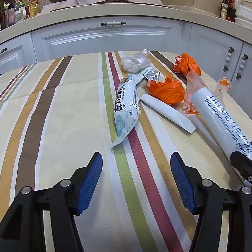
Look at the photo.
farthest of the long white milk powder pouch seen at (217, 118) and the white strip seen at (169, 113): the white strip
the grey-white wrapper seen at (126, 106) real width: 3 cm
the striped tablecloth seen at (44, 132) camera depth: 17 cm
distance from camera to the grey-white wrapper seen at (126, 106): 17 cm
